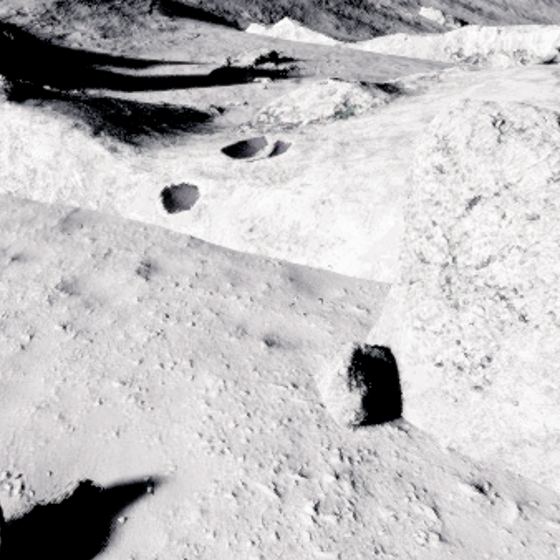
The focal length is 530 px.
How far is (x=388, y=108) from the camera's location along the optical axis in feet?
31.6

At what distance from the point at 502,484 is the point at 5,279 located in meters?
6.16

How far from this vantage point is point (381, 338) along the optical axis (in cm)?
494

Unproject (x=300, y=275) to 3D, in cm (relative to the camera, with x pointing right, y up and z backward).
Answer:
(22, 8, -680)

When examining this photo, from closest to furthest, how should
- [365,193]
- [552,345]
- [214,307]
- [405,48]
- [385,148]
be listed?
1. [552,345]
2. [214,307]
3. [365,193]
4. [385,148]
5. [405,48]

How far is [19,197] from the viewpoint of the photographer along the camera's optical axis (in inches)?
380

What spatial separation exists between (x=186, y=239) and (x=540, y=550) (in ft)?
18.6

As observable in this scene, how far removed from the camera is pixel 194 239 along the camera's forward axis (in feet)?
25.9

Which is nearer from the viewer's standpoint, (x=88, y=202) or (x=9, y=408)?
(x=9, y=408)

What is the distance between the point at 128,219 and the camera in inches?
339

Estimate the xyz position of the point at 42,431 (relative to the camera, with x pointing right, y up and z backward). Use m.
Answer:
(-2.11, -1.33, -4.54)

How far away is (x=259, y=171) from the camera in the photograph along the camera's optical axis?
26.8ft

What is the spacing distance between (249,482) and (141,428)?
110 cm

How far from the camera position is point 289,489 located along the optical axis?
400 centimetres

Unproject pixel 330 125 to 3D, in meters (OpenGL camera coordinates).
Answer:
(0.85, 2.79, -9.49)

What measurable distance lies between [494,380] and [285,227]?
3.86 metres

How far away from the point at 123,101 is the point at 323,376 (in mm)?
11384

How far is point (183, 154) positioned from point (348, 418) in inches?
253

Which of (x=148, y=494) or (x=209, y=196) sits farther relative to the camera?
(x=209, y=196)

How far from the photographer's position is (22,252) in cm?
754

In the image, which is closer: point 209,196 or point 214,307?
point 214,307

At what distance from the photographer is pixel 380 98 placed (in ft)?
32.8

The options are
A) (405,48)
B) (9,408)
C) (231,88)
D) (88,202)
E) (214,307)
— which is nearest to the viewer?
(9,408)
